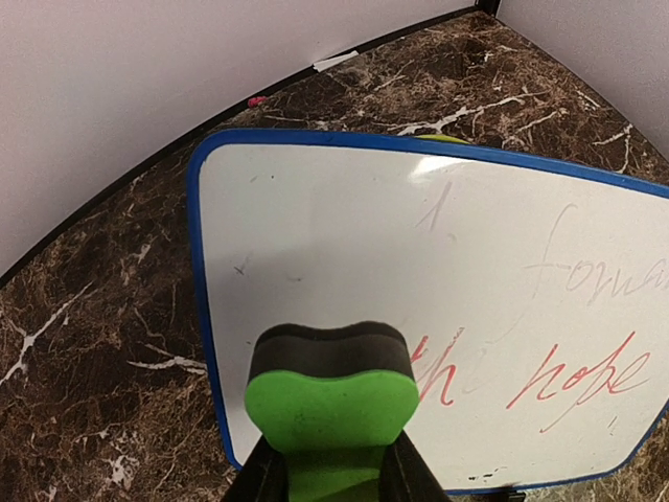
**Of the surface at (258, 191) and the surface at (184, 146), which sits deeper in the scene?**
The surface at (184, 146)

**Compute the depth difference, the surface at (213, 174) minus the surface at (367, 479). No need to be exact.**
0.05 metres

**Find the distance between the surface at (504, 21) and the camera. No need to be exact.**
0.50 metres

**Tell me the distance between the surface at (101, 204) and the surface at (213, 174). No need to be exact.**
0.27 metres

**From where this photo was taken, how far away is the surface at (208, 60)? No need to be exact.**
0.32 metres

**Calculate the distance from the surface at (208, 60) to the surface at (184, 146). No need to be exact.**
0.10 metres

